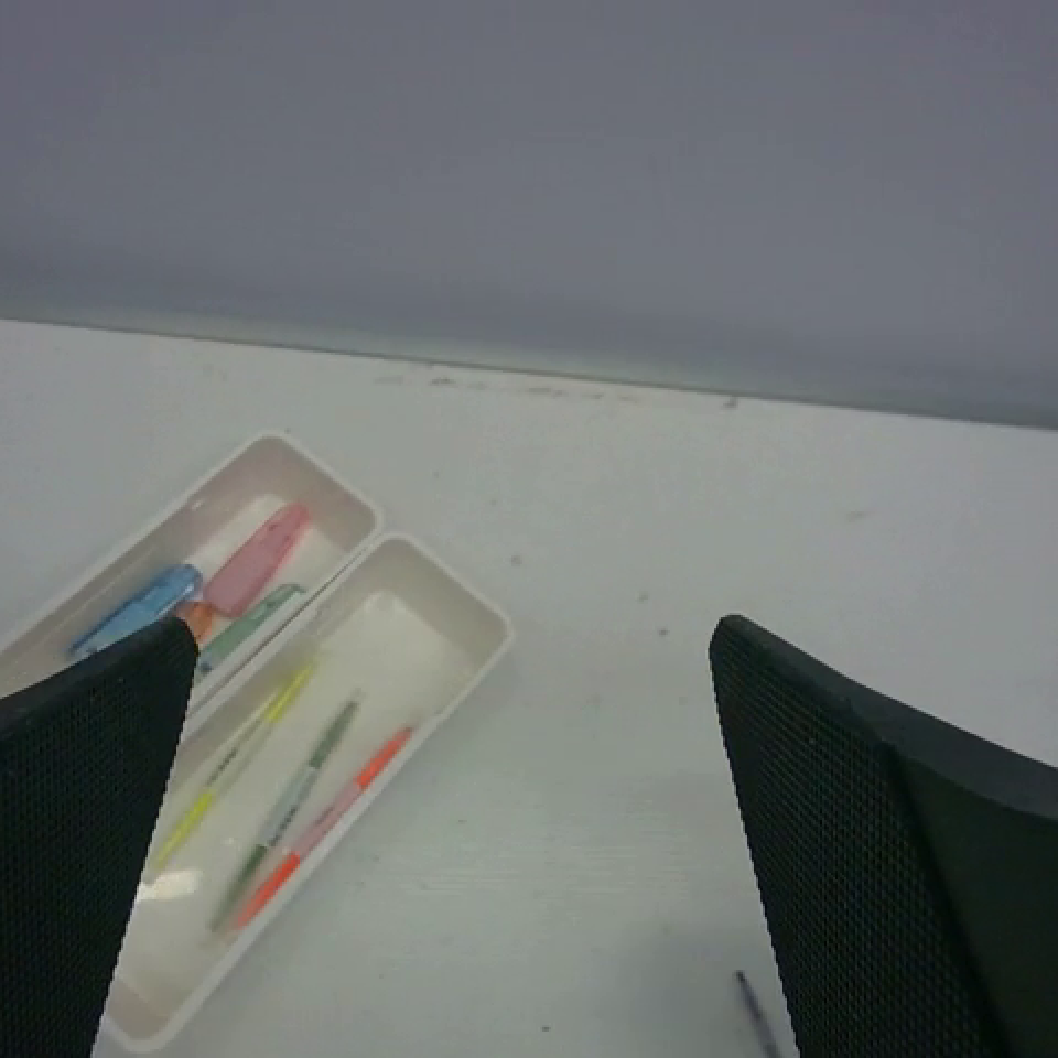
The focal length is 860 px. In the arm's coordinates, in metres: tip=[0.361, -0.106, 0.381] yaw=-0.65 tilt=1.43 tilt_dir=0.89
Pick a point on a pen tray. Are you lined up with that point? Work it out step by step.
Pen tray: pixel (400, 633)
Going straight down, the gripper lands at: (298, 962)
Error right in the picture ≈ 0.040 m
Error up in the picture ≈ 0.187 m
Picture right, in the arm's axes = (cos(yaw), sin(yaw)) = (cos(-0.65), sin(-0.65)) = (0.796, -0.605)
Picture up, in the arm's axes = (-sin(yaw), cos(yaw)) = (0.605, 0.796)
Move = error right × picture right + error up × picture up = 0.040 × (0.796, -0.605) + 0.187 × (0.605, 0.796) = (0.145, 0.125) m
Goal = tip + move = (0.361, -0.106) + (0.145, 0.125) = (0.506, 0.019) m
Distance to move = √(0.145² + 0.125²) = 0.191 m
Lined up (within 0.02 m)? 0.191 ≥ 0.02, so no
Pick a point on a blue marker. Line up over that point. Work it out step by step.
Blue marker: pixel (175, 585)
Going straight down, the gripper lands at: (298, 962)
Error right in the picture ≈ -0.098 m
Error up in the picture ≈ 0.199 m
Picture right, in the arm's axes = (cos(yaw), sin(yaw)) = (cos(-0.65), sin(-0.65)) = (0.796, -0.605)
Picture up, in the arm's axes = (-sin(yaw), cos(yaw)) = (0.605, 0.796)
Move = error right × picture right + error up × picture up = -0.098 × (0.796, -0.605) + 0.199 × (0.605, 0.796) = (0.042, 0.218) m
Goal = tip + move = (0.361, -0.106) + (0.042, 0.218) = (0.403, 0.112) m
Distance to move = √(0.042² + 0.218²) = 0.222 m
Lined up before the move (within 0.02 m)? 0.222 ≥ 0.02, so no
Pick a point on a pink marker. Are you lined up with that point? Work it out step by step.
Pink marker: pixel (247, 571)
Going straight down, the gripper lands at: (298, 962)
Error right in the picture ≈ -0.057 m
Error up in the picture ≈ 0.214 m
Picture right, in the arm's axes = (cos(yaw), sin(yaw)) = (cos(-0.65), sin(-0.65)) = (0.796, -0.605)
Picture up, in the arm's axes = (-sin(yaw), cos(yaw)) = (0.605, 0.796)
Move = error right × picture right + error up × picture up = -0.057 × (0.796, -0.605) + 0.214 × (0.605, 0.796) = (0.084, 0.205) m
Goal = tip + move = (0.361, -0.106) + (0.084, 0.205) = (0.445, 0.099) m
Distance to move = √(0.084² + 0.205²) = 0.222 m
Lined up (within 0.02 m)? 0.222 ≥ 0.02, so no
